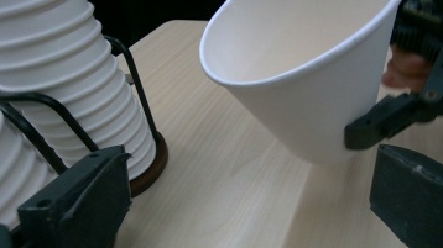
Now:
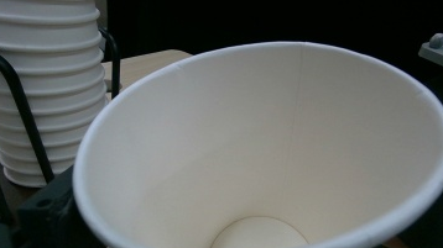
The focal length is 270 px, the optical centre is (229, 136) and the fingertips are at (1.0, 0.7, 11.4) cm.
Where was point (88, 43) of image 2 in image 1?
[104, 55]
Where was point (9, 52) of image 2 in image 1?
[50, 89]
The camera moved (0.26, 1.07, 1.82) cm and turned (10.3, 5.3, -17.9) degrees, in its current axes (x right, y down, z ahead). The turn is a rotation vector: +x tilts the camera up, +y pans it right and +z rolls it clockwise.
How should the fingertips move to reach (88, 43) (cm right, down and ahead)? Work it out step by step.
In image 1: (104, 55)
Lens distortion: small
With the camera's turn undone = (104, 55) rotated by (-10.3, -5.3, 17.9) degrees = (104, 65)
Disparity in y = 65 - 43 = 22 px
Pixels from centre = 65 - 136 = -71 px
Depth = (focal length · move down - pixels from centre · move ahead) / disparity = (270 · 1.07 - (-71) · 1.82) / 22 = (288.9 - (-129.22)) / 22 = 418.12 / 22 = 19.0 cm
Right of the camera = (x - centre x) · depth / focal length = (88 - 229) · 19.0 / 270 = -9.9 cm
Down from the camera = (y - centre y) · depth / focal length = (43 - 136) · 19.0 / 270 = -6.5 cm
Offset = (right, down, depth) - fingertips = (-9.9, -6.5, 19.0) - (1.0, 0.7, 11.4) = (-10.9, -7.2, 7.6) cm
Between the fingers? no
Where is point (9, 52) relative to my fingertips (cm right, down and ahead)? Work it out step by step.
In image 1: (50, 89)
Lens distortion: small
With the camera's turn undone = (50, 89) rotated by (-10.3, -5.3, 17.9) degrees = (36, 78)
Disparity in x = 36 - 9 = 27 px
Pixels from centre = 36 - 229 = -193 px
Depth = (focal length · move right - pixels from centre · move ahead) / disparity = (270 · 0.26 - (-193) · 1.82) / 27 = (70.2 - (-351.26)) / 27 = 421.46 / 27 = 15.6 cm
Right of the camera ≈ -12.9 cm
Down from the camera ≈ -4.9 cm
Offset = (right, down, depth) - fingertips = (-12.9, -4.9, 15.6) - (1.0, 0.7, 11.4) = (-13.9, -5.6, 4.2) cm
Between the fingers? no
